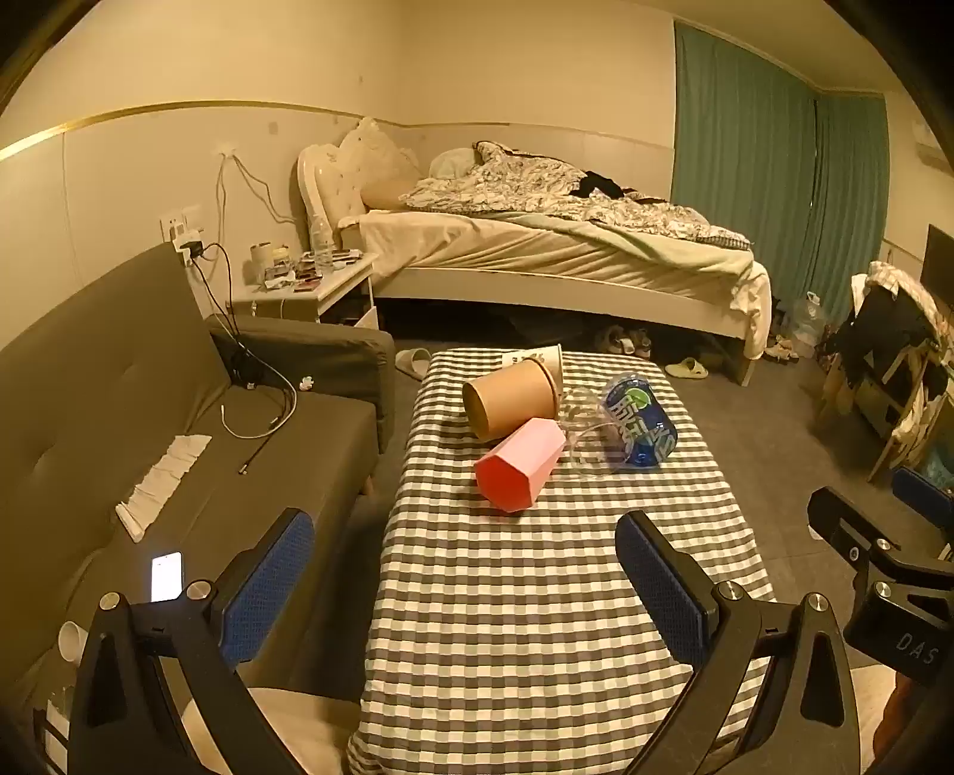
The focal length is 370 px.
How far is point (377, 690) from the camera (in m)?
0.213
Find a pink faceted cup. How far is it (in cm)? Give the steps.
Position in the image: (520, 464)
Opposite edges: (504, 440), (542, 488)
Apparent size = sqrt((542 - 504)^2 + (488 - 440)^2) = 61 px
Actual size ≈ 5.9 cm
Distance = focal length * actual size / apparent size = 370 * 5.9 / 61 = 35.8 cm
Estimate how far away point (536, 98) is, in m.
1.957
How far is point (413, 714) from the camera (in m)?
0.200
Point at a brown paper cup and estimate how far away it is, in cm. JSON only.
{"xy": [510, 401], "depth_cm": 39.9}
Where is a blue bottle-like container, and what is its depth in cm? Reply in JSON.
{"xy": [640, 427], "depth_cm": 37.5}
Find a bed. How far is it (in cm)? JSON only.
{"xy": [537, 239], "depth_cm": 130.5}
